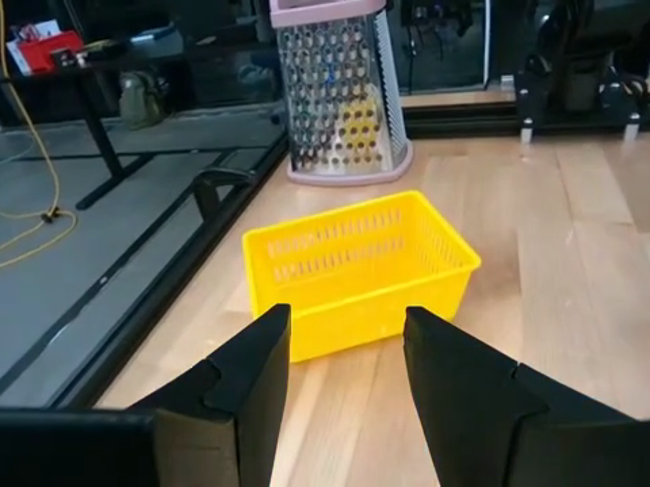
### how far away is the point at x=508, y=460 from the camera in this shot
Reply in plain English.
From the lens, the point at x=508, y=460 is about 6 cm away.

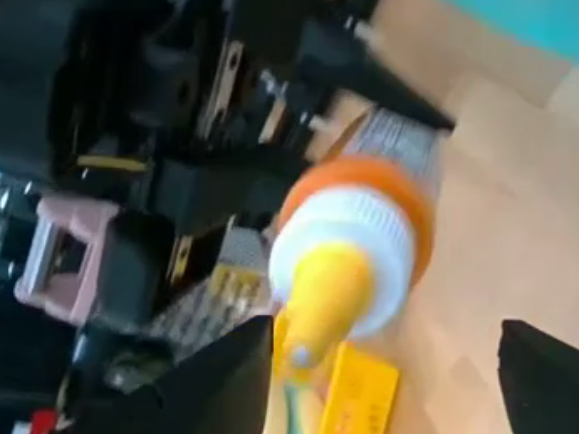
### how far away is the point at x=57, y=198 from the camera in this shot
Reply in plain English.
From the lens, the point at x=57, y=198 is about 54 cm away.

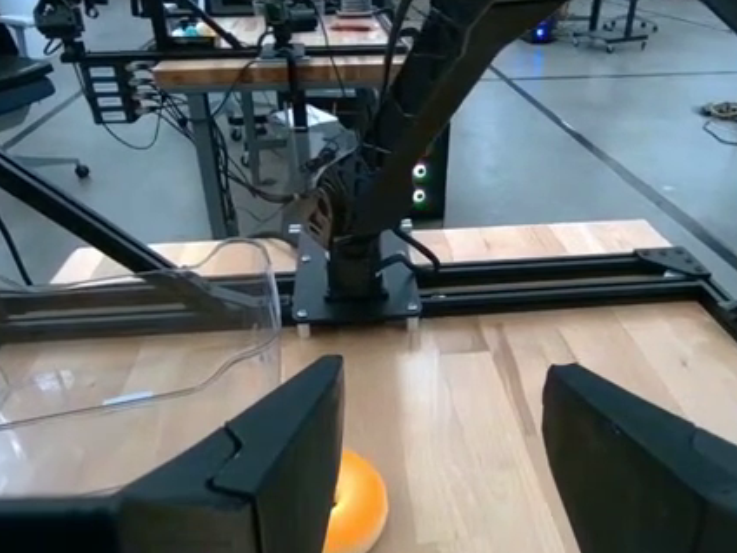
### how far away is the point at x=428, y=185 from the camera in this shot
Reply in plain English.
From the lens, the point at x=428, y=185 is about 266 cm away.

